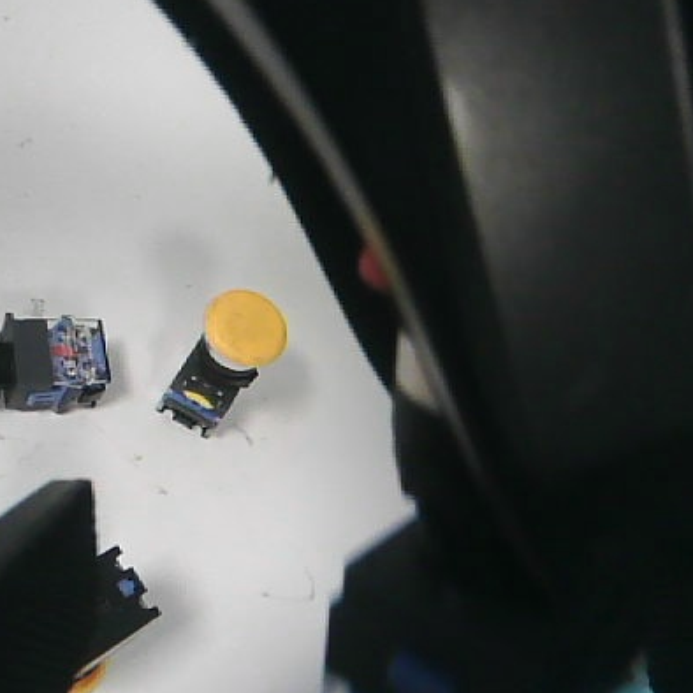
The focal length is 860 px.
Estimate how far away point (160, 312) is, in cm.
44.7
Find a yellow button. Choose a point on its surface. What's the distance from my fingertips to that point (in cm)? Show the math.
Where the fingertips would meet: pixel (384, 570), depth ≈ 11.7 cm
Yellow button: pixel (245, 324), depth ≈ 37.2 cm
Ahead = object depth - fingertip depth = 37.2 - 11.7 = 25.5 cm
Right of the fingertips ≈ -5.9 cm
Down from the fingertips ≈ -3.7 cm
Total distance = √(ahead² + right² + down²) = √(25.5² + (-5.9)² + (-3.7)²) = 26.4 cm
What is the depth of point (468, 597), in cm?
8.5
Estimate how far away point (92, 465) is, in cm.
39.1
